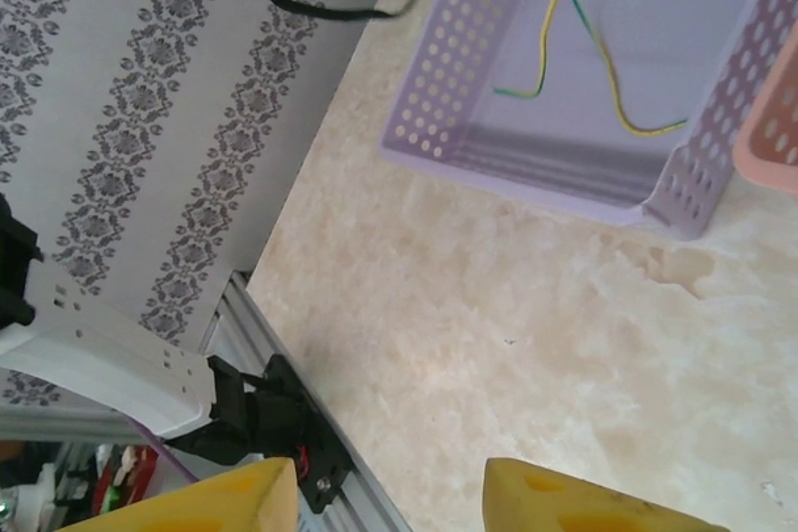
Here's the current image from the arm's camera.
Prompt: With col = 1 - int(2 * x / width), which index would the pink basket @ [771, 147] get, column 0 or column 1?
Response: column 0

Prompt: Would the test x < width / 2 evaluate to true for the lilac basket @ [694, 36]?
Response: no

